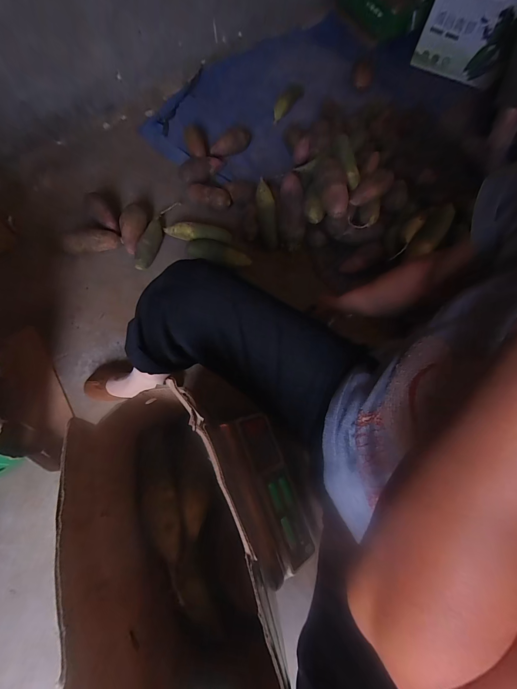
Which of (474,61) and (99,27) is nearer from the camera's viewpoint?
(99,27)

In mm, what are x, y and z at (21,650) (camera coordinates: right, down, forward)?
(-478, 617, 573)

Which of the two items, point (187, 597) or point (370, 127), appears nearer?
point (187, 597)

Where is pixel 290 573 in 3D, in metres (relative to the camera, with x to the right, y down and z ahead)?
(0.064, 0.450, 0.559)

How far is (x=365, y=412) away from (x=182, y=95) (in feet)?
4.81

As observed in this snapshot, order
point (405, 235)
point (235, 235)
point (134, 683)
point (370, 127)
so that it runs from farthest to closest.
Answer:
point (370, 127) → point (235, 235) → point (405, 235) → point (134, 683)

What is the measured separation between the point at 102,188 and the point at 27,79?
0.40 metres

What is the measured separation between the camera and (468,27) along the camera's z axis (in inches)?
44.69

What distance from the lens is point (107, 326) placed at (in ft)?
2.74

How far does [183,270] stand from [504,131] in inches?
47.56

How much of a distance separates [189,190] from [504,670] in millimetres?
1105

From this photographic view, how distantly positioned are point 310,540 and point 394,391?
19.94 inches

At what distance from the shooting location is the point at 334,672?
1.024ft

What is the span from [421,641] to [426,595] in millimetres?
21

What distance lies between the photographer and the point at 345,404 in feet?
1.20

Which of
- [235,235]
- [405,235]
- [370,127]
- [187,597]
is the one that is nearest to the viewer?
[187,597]

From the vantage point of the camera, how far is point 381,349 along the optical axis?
423 millimetres

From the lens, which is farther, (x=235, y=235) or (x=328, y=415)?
(x=235, y=235)

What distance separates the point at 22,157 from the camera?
3.322 feet

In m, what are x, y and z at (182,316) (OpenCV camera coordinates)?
(-0.101, -0.038, 0.380)

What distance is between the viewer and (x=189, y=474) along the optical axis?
1.600 feet

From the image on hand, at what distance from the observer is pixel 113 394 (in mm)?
699

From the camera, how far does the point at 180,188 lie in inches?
38.14
